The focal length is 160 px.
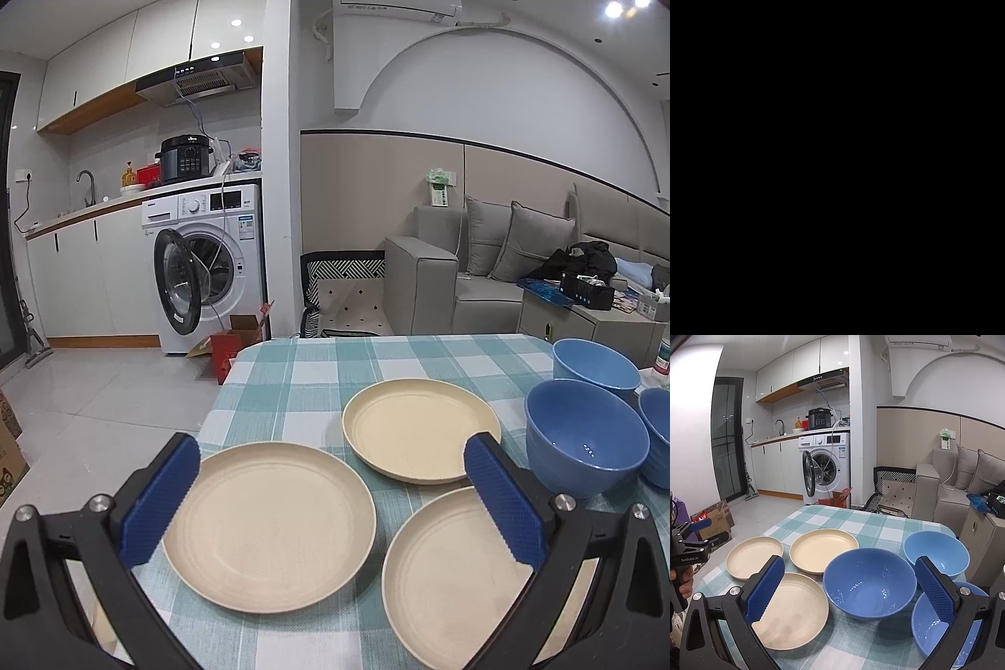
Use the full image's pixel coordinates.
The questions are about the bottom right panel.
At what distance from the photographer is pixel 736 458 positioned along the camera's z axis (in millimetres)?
2148

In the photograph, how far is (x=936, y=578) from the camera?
0.073 metres

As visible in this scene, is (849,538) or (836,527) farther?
(836,527)

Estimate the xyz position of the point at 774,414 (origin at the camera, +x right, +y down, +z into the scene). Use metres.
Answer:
(-1.217, -1.682, 2.497)

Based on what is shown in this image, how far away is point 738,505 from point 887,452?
232.3 centimetres

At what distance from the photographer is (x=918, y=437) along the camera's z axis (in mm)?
1580

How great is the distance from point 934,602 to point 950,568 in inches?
12.58

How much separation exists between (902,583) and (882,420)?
1.921 m

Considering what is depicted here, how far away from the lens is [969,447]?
1275 millimetres

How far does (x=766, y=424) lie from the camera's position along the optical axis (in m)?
2.451

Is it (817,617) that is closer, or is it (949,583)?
(949,583)

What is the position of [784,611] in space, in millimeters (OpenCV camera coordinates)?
(-117, 223, 258)

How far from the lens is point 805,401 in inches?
83.92

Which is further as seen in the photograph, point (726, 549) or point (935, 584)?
point (726, 549)

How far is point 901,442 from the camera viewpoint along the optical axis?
1708mm

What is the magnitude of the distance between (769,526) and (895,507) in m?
1.428

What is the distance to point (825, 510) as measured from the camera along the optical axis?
737mm
